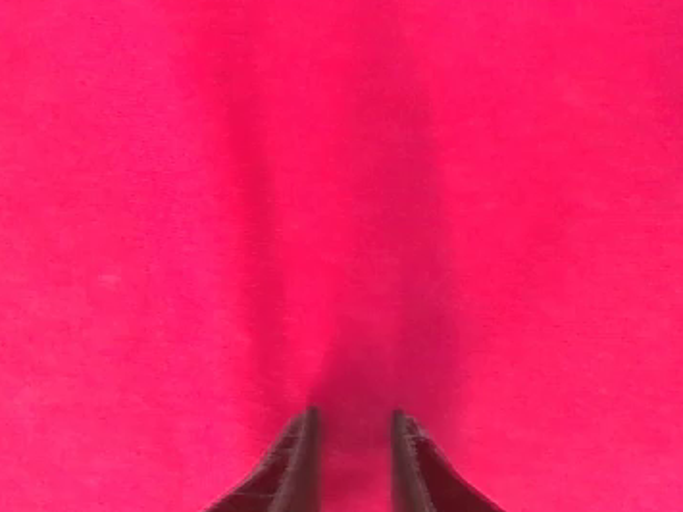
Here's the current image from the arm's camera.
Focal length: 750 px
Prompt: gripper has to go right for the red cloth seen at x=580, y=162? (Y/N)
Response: Y

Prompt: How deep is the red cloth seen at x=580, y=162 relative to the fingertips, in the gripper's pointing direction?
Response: About 0.029 meters

